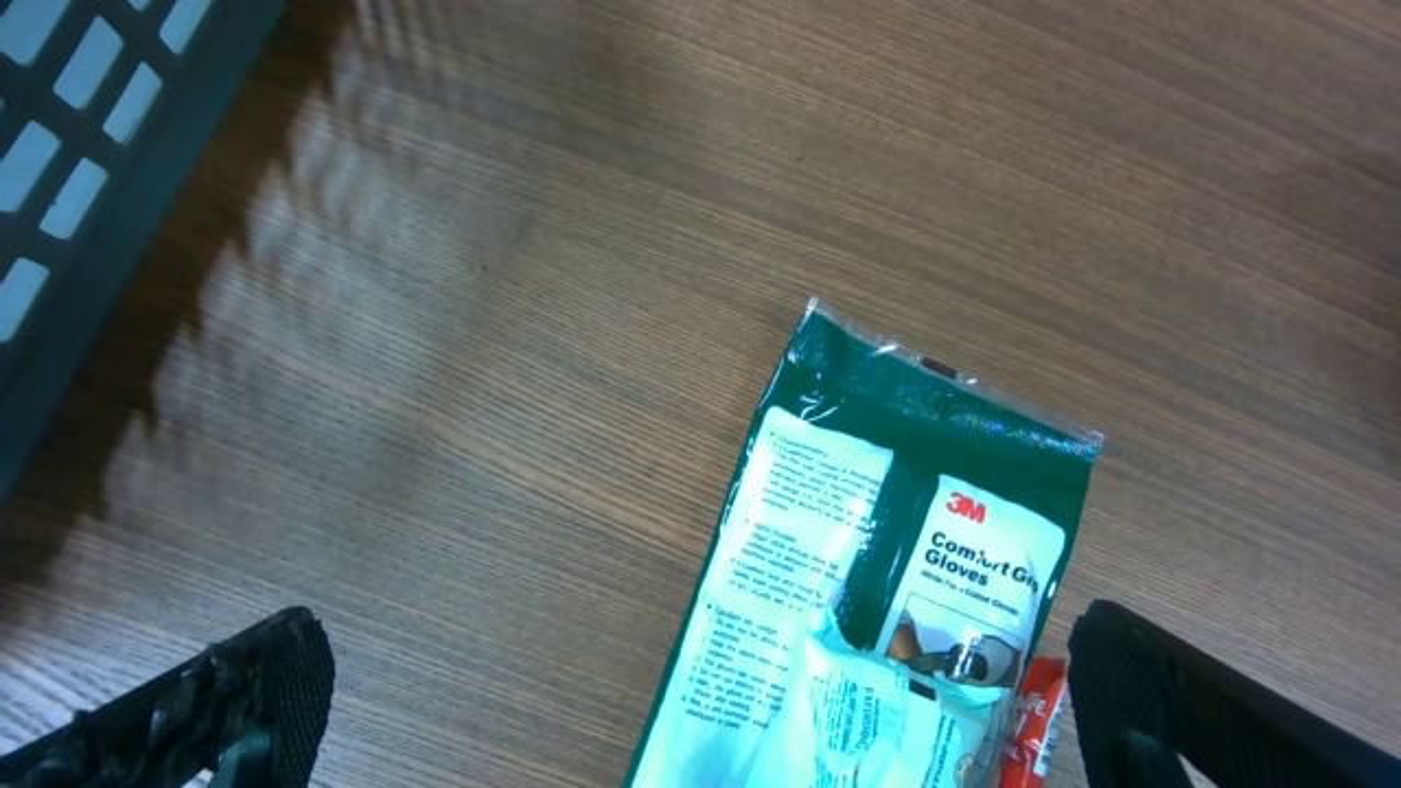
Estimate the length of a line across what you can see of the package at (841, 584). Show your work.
True size ~ 12.8 cm
Edge pixels: (713, 539), (1031, 651)
Size in pixels = sqrt((1031 - 713)**2 + (651 - 539)**2) = 337 px
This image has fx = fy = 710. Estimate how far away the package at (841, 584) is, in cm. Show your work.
Depth = focal length * true size / size in pixels = 710 * 12.8 / 337 = 27.0 cm
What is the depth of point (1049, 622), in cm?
28.2
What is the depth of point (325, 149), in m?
0.290
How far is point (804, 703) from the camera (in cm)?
23.1
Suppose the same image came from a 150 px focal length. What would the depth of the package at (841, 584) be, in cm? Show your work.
Depth = focal length * true size / size in pixels = 150 * 12.8 / 337 = 5.7 cm
